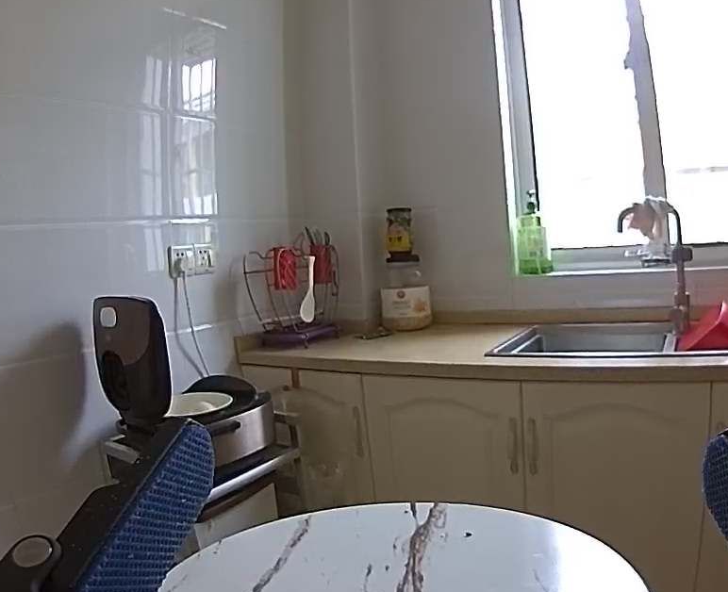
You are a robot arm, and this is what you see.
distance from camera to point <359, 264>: 1.9 metres
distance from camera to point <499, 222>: 1.9 metres
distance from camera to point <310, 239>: 1.9 metres
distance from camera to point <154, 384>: 1.2 metres
